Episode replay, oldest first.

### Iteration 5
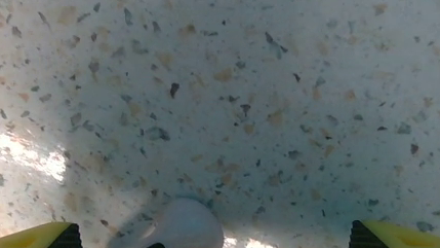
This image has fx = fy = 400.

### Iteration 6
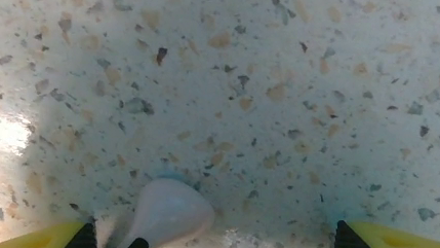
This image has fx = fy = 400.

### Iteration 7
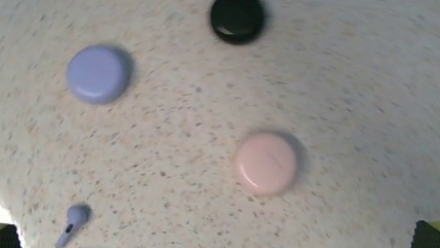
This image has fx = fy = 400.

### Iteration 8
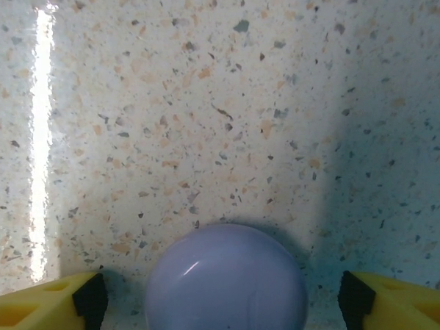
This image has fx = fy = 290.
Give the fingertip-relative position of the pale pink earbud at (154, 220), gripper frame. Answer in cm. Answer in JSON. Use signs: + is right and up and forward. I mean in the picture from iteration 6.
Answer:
{"right_cm": -1.2, "up_cm": 1.4, "forward_cm": -0.8}
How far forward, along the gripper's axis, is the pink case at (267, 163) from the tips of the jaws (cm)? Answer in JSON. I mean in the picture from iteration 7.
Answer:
{"answer_cm": 17.7}
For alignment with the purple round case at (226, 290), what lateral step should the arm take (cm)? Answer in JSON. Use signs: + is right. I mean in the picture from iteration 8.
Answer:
{"right_cm": 0.1}
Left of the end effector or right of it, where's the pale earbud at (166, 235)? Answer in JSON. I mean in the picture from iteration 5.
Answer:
{"answer": "left"}
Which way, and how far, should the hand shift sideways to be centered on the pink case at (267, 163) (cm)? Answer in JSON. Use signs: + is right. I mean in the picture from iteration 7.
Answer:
{"right_cm": 4.2}
